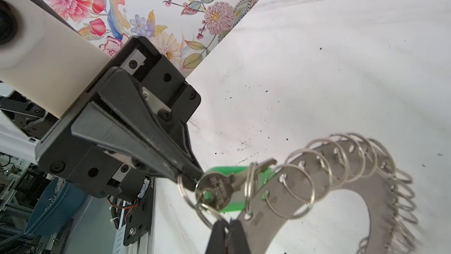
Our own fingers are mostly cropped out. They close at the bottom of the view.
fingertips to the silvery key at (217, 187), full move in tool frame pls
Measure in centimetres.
left by 0.3 cm / up by 0.5 cm / forward by 2.0 cm
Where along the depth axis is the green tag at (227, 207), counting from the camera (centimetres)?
11.1 cm
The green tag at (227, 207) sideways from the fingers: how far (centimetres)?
right by 0.2 cm
